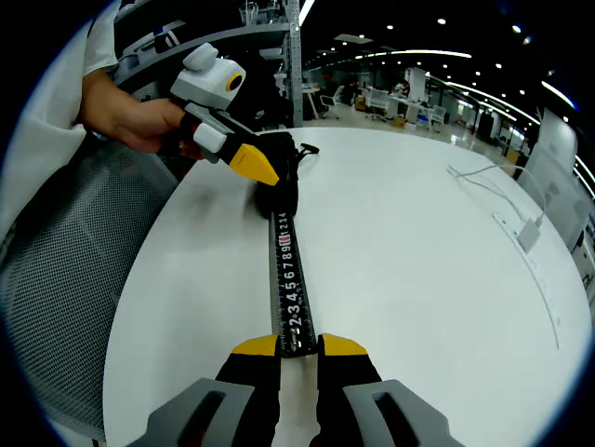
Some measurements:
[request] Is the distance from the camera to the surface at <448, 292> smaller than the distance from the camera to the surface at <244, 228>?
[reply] yes
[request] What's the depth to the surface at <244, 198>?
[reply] about 27.3 cm
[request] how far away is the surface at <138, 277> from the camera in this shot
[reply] about 17.4 cm
